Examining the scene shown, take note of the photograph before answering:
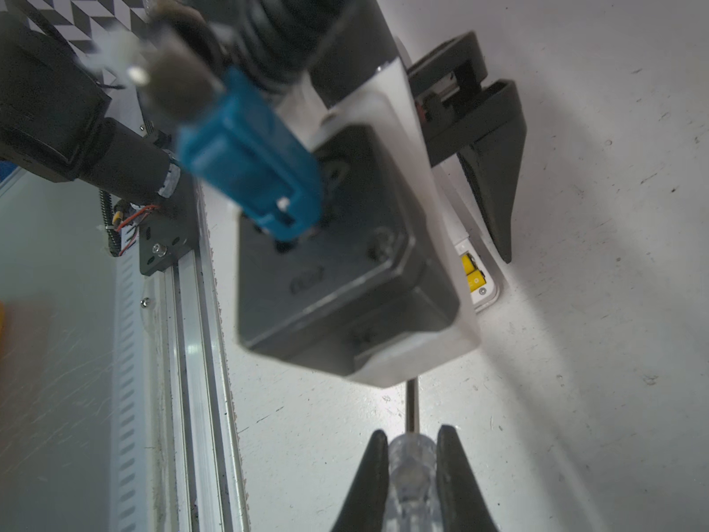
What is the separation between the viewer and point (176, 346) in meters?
0.293

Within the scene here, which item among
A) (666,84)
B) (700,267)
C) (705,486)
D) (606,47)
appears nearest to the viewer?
(705,486)

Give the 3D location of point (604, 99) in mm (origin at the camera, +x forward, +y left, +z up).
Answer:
(164, -154, 97)

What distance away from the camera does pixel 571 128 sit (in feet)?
0.552

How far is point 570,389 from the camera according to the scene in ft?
0.420

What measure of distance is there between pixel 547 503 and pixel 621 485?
0.033 m

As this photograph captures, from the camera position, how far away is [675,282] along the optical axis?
0.119 metres

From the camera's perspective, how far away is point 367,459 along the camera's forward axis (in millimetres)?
75

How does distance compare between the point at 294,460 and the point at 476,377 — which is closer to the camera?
the point at 476,377

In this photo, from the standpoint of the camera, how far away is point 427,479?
0.075 meters

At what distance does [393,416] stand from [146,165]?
33.1 centimetres

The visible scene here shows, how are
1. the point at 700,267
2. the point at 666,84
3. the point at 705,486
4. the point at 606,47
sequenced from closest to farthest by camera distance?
the point at 705,486 → the point at 700,267 → the point at 666,84 → the point at 606,47

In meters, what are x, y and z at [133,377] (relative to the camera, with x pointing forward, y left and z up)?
(0.309, 0.201, -0.099)

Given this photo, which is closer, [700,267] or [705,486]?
[705,486]

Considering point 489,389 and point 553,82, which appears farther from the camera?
point 553,82

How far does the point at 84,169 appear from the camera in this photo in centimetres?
30.7

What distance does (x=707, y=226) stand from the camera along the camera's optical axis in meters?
0.118

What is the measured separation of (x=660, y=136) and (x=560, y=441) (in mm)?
165

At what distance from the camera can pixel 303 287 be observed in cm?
5.9

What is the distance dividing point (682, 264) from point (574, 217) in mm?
53

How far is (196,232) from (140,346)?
0.376 feet

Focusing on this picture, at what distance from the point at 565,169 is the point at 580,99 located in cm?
4.8

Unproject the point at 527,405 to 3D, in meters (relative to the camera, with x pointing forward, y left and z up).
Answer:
(0.136, -0.088, -0.067)
